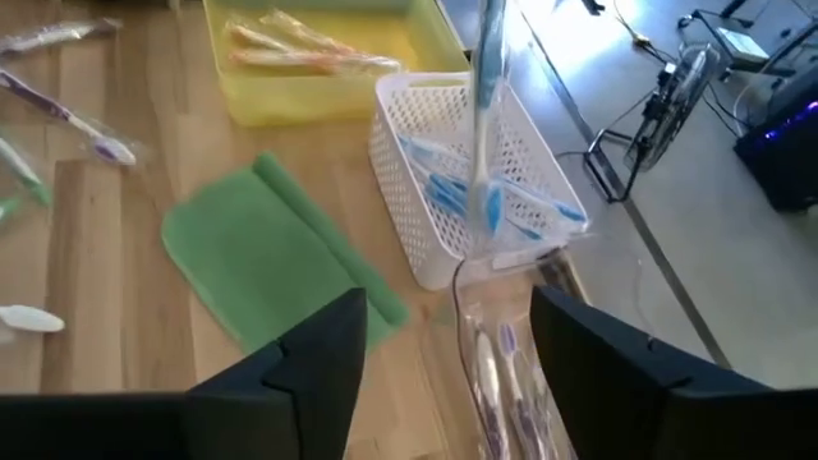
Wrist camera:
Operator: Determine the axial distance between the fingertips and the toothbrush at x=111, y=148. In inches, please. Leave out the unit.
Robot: 9.7
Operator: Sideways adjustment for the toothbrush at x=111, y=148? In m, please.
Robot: left: 0.265
